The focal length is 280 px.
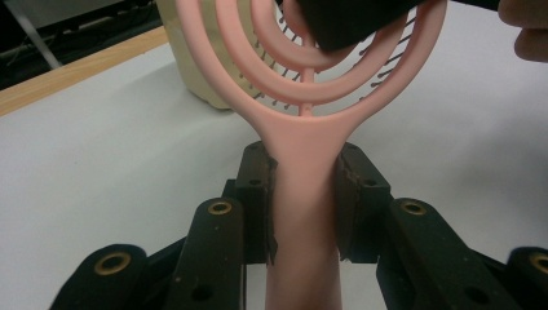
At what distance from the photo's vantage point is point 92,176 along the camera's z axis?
9.34 inches

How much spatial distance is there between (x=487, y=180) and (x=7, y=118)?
18.06 inches

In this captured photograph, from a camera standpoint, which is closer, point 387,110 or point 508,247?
point 508,247

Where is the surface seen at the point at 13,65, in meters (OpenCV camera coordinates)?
(-1.306, -0.452, 1.399)

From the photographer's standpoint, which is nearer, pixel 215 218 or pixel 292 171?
pixel 215 218

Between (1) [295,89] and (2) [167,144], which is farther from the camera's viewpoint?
(2) [167,144]

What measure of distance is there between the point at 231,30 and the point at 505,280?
0.09 metres

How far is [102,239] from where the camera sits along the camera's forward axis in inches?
7.85

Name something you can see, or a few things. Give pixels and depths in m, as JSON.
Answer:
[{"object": "handle", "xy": [304, 194], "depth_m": 0.092}, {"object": "brush", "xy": [305, 141], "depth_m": 0.089}]

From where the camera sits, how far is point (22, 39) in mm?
1270

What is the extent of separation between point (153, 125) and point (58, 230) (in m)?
0.12

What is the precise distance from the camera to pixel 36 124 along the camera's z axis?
0.28 m

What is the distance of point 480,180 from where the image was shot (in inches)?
8.67

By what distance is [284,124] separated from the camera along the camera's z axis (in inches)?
3.41

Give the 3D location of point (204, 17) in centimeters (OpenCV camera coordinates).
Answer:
(-5.3, -10.5, 21.3)

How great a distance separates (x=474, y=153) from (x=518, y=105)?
0.09 metres

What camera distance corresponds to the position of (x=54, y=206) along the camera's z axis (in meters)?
0.22

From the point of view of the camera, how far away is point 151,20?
180.4cm
